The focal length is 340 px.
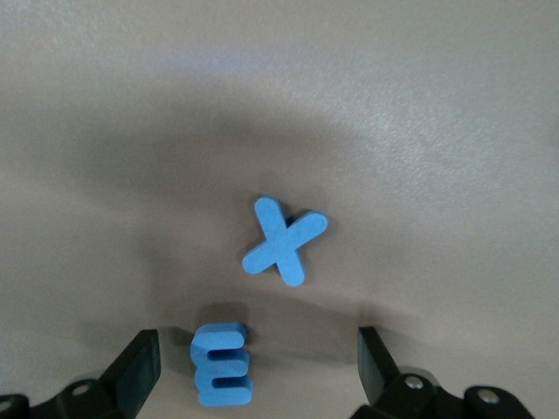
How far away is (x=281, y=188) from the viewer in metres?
0.13

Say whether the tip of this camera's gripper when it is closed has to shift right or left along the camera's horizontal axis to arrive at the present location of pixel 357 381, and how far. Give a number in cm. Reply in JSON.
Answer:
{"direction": "right", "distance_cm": 4.5}

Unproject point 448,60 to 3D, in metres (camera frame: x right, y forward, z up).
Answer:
(0.061, 0.123, 0.055)

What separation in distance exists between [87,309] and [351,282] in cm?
11.5

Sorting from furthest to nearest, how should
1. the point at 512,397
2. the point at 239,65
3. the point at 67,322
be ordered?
the point at 67,322, the point at 239,65, the point at 512,397

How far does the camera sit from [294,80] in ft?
0.41

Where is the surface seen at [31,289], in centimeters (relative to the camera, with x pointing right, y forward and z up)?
(-10.9, 14.6, -3.4)

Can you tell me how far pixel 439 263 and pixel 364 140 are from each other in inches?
2.34

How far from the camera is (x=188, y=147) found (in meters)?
0.13

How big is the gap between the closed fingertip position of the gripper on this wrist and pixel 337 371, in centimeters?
4.0

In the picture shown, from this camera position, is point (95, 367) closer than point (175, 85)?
No

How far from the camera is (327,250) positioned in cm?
13.8

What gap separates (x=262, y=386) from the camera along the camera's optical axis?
15.2cm

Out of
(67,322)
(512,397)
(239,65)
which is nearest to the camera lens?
(512,397)

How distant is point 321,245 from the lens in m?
0.14

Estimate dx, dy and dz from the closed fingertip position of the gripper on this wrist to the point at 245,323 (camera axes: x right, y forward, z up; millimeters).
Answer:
(-5, -18, 11)

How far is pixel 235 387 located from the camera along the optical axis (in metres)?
0.15

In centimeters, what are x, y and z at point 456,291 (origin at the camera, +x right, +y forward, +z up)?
(7.3, 14.0, -3.4)

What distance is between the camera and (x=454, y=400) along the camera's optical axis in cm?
10.3

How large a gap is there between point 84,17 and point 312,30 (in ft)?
0.28

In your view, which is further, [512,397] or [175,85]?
[175,85]

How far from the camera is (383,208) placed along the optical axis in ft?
0.44

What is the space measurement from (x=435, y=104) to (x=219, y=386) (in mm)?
146

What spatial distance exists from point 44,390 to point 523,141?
0.762 ft

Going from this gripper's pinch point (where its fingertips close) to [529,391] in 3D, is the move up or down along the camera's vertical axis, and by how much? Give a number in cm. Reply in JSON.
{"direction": "down", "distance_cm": 2.0}

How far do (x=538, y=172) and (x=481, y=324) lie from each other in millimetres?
66

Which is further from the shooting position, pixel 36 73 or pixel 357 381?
pixel 357 381
